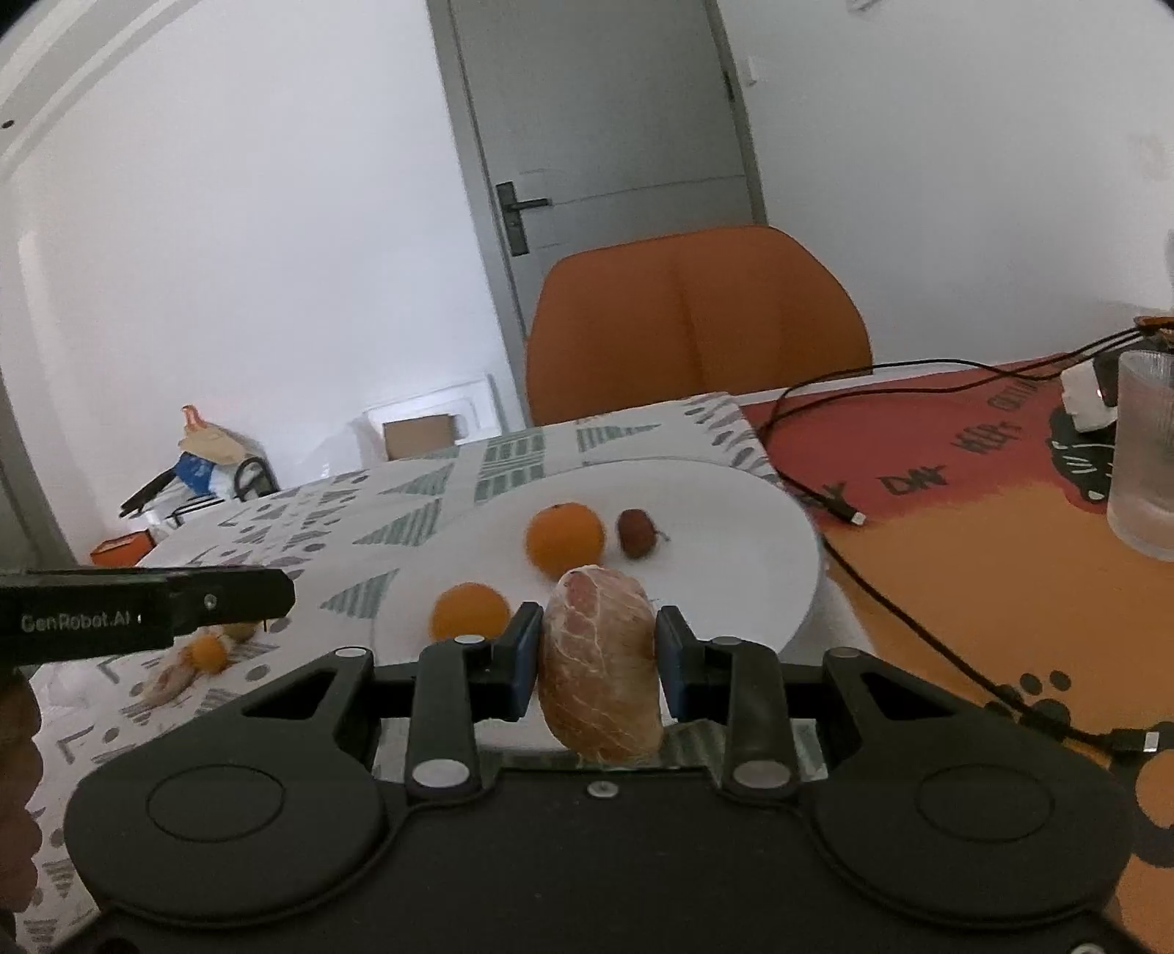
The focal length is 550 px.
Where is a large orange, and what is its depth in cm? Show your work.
Position in the image: (564, 538)
Edge pixels: (528, 555), (602, 523)
Span in pixels = √((602 - 528)² + (555 - 523)²) = 81 px
Real span ≈ 4.3 cm
Depth = focal length × real span / span in pixels = 550 × 4.3 / 81 = 29.2 cm
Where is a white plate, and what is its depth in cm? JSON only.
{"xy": [739, 564], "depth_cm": 25.4}
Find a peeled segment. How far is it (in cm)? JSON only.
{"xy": [596, 664], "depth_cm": 11.4}
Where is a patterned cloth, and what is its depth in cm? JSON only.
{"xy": [344, 534], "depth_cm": 40.6}
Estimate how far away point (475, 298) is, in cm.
160.9
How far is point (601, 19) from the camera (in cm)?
123.5
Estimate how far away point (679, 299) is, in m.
0.75
